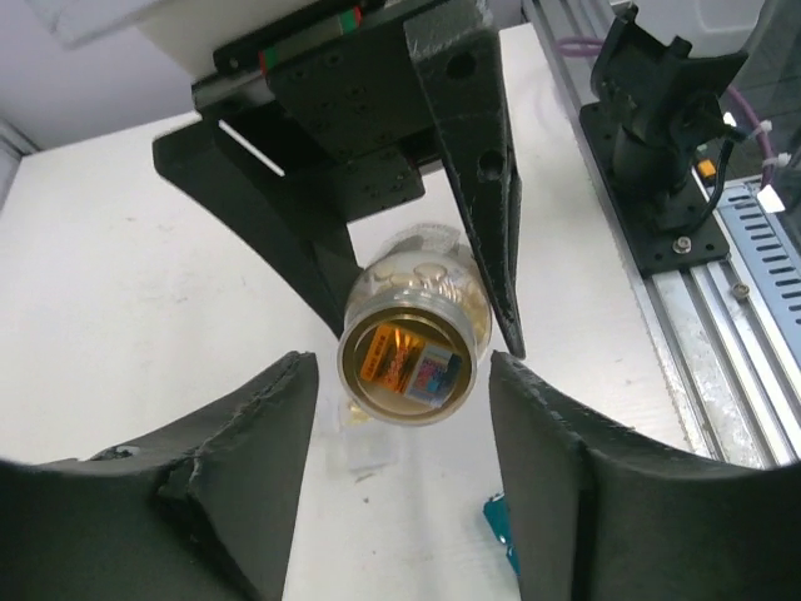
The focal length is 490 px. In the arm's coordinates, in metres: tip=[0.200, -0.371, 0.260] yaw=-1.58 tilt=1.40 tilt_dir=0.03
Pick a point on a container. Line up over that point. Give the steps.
Container: pixel (418, 316)
Where the gripper would land: (401, 364)
Error right in the picture: about 0.009 m
Error up in the picture: about 0.007 m
Picture right, in the arm's axes = (cos(yaw), sin(yaw)) = (cos(-1.58), sin(-1.58)) = (-0.009, -1.000)
Picture up, in the arm's axes = (-sin(yaw), cos(yaw)) = (1.000, -0.009)
Move = error right * picture right + error up * picture up = 0.009 * (-0.009, -1.000) + 0.007 * (1.000, -0.009) = (0.007, -0.009) m
New position = tip + move = (0.200, -0.371) + (0.007, -0.009) = (0.207, -0.380) m
Length of the move = sqrt(0.007^2 + (-0.009)^2) = 0.011 m
Lined up before moving (within 0.02 m)? 0.011 < 0.02, so yes
